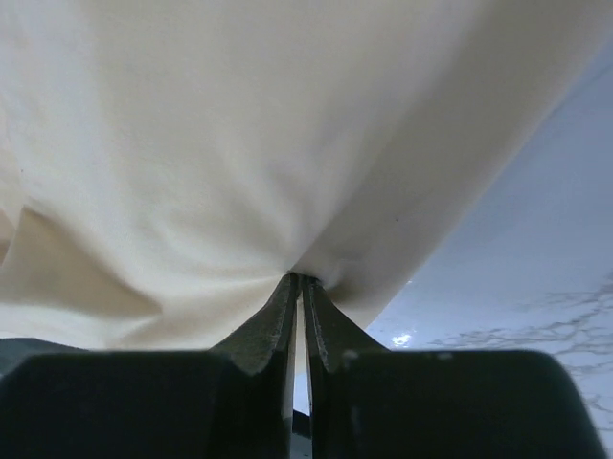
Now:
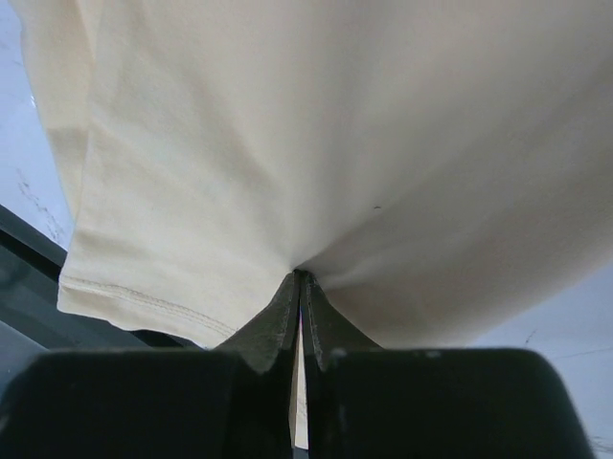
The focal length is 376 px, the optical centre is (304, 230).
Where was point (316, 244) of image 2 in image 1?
[115, 190]
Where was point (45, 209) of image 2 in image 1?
out of view
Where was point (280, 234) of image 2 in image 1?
[82, 190]
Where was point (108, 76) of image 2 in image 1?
out of view
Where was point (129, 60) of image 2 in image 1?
out of view
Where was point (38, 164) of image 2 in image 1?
out of view
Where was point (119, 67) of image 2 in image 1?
out of view
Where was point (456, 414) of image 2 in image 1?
on the gripper
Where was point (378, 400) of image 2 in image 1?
on the gripper
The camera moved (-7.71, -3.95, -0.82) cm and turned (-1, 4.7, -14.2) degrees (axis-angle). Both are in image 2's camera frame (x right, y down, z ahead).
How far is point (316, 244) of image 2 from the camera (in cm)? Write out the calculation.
Same point in image 1: (115, 190)
Lens distortion: small
Corrected for the turn = (115, 190) rotated by (1, -4.7, 14.2) degrees = (92, 130)
Disparity in x = 92 − 316 = -224 px
Pixels from centre = 92 − 304 = -212 px
Depth = (focal length × move right − pixels from centre × move ahead) / disparity = (376 × (-7.71) − (-212) × (-0.82)) / (-224) = (-2898.96 − 173.84) / (-224) = -3072.8 / (-224) = 13.7 cm
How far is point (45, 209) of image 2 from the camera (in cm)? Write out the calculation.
Same point in image 1: out of view, so can't triangulate
Estimated depth ≈ 18.2 cm
